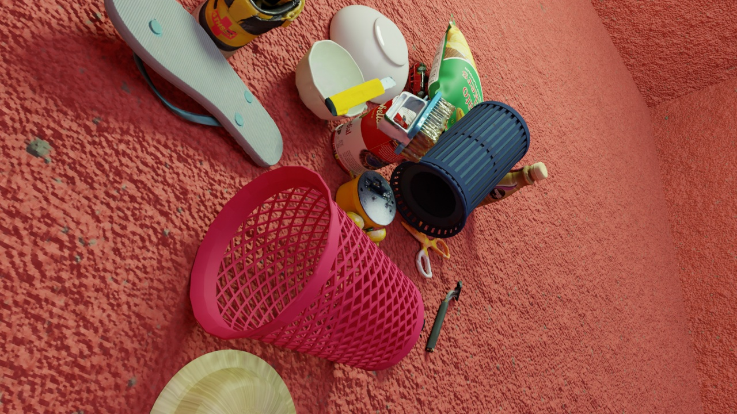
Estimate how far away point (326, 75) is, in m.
0.736
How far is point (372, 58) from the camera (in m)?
0.868
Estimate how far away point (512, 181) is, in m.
0.987
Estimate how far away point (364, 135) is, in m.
0.739
